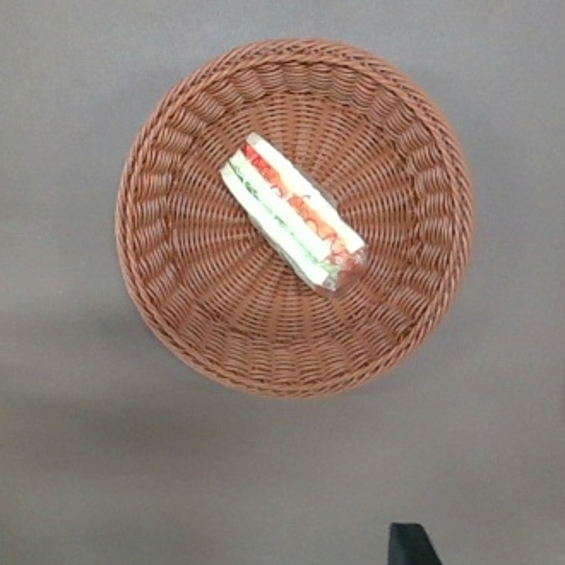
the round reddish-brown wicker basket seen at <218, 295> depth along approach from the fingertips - 17.4 inches
